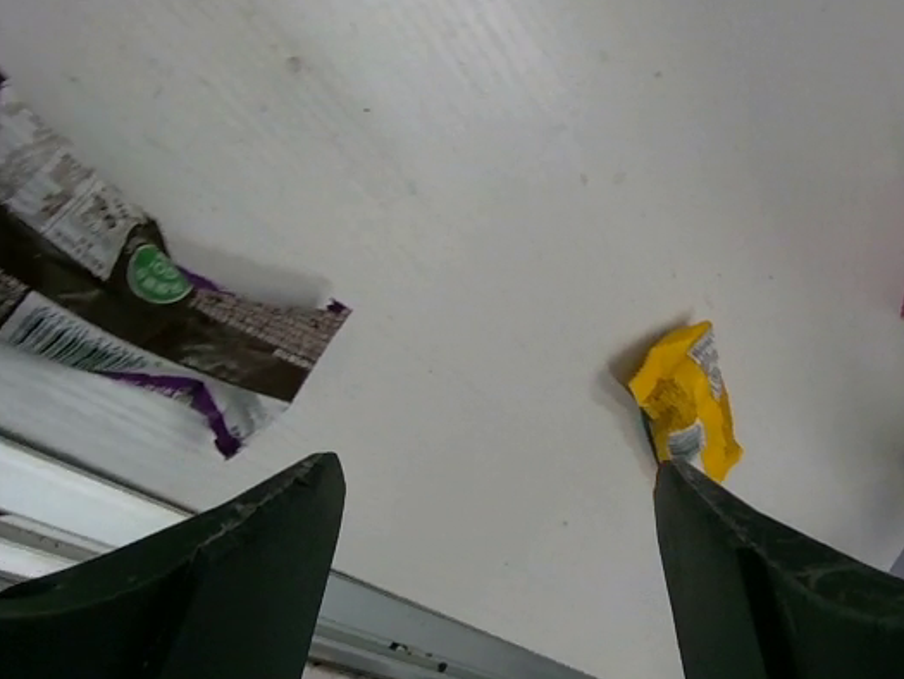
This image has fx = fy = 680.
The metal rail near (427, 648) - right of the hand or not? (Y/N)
N.

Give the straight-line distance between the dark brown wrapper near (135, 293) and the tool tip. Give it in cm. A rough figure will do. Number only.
10

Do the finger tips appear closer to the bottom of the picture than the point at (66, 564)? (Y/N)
N.

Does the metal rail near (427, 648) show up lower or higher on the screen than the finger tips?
Lower.

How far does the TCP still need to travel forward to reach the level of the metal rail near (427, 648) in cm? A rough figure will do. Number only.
3

